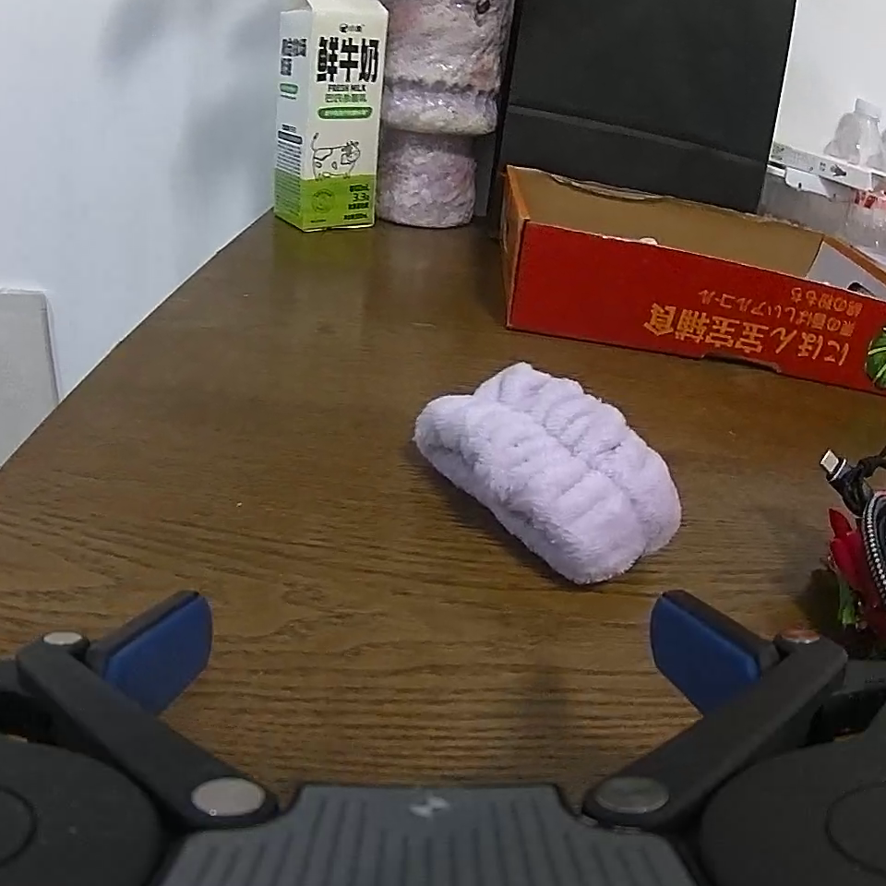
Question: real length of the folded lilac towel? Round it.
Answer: 0.09 m

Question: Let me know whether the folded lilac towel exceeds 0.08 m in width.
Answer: no

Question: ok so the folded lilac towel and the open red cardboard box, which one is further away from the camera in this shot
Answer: the open red cardboard box

